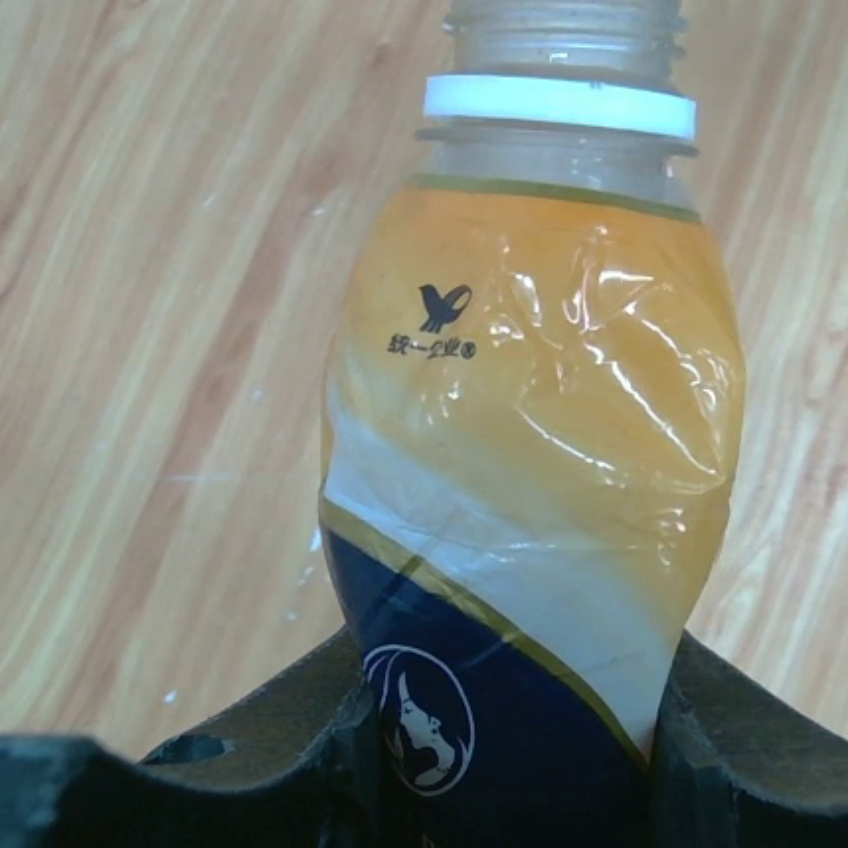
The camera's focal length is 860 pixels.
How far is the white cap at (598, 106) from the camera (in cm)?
9.0
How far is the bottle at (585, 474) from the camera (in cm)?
8.4
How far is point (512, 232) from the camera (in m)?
0.082
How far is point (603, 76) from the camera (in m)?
0.082
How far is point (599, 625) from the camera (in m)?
0.080
